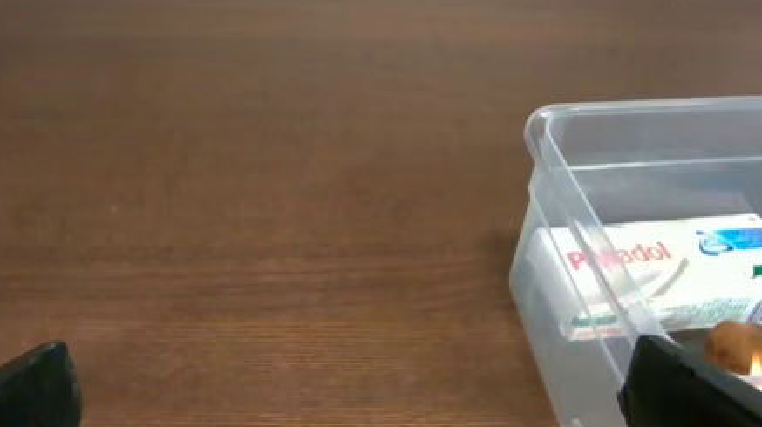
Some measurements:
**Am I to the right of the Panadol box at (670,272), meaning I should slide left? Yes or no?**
No

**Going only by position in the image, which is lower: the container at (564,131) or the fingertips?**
The fingertips are lower in the image.

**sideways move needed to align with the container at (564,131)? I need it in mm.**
Something like 88 millimetres right.

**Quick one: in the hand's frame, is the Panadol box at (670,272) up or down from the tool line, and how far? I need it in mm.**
Shift 83 millimetres down.

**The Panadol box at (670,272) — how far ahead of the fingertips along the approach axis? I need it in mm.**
The Panadol box at (670,272) is 138 millimetres ahead.

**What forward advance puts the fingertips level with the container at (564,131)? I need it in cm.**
About 15.3 centimetres, forward only.

